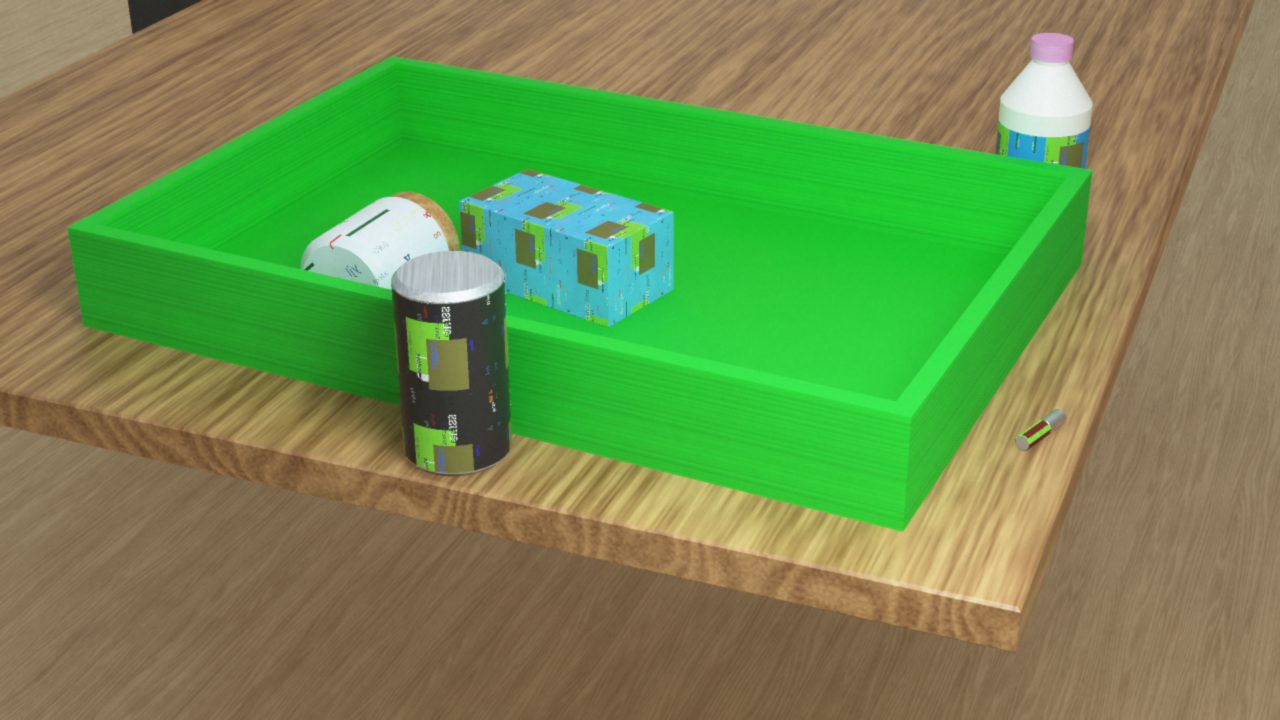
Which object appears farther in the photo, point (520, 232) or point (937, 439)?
point (520, 232)

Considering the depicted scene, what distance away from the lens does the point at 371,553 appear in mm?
2160

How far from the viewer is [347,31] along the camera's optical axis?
6.128ft

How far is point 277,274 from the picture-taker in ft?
3.866

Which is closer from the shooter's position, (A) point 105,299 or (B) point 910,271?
(A) point 105,299

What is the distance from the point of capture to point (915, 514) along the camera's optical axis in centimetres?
106.1

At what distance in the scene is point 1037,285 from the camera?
4.058 ft

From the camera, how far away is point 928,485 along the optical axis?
1077 millimetres

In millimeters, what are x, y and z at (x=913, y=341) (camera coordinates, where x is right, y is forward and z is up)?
(186, 1247, 13)

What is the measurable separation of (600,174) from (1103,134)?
0.447 metres

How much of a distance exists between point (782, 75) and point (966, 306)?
20.14 inches

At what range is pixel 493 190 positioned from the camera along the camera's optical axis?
132.7 cm

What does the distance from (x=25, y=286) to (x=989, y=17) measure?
3.366 feet

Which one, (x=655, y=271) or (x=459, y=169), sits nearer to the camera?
(x=655, y=271)

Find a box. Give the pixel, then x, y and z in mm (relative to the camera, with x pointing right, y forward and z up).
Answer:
(572, 245), at (-46, 1258, 78)

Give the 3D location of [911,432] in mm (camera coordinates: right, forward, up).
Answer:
(150, 1017, -40)

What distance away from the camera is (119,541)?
7.171 feet

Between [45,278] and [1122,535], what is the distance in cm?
133.6

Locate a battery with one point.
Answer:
[1040, 429]
